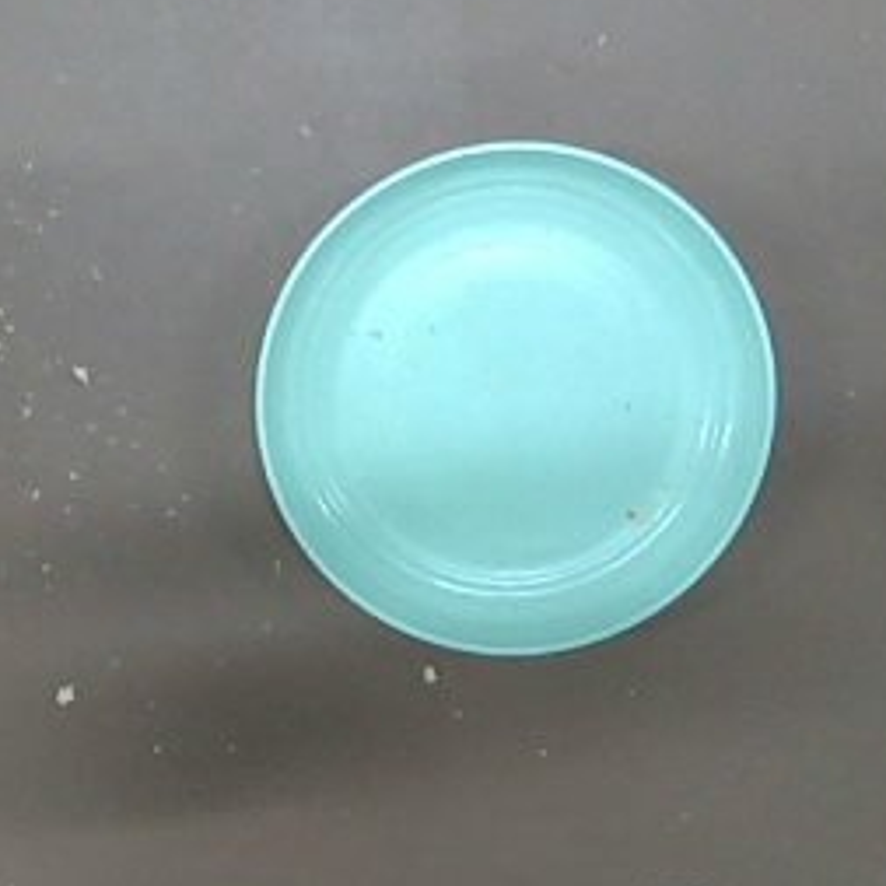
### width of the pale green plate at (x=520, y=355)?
approx. 20.0 cm

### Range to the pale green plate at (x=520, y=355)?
approx. 53.8 cm

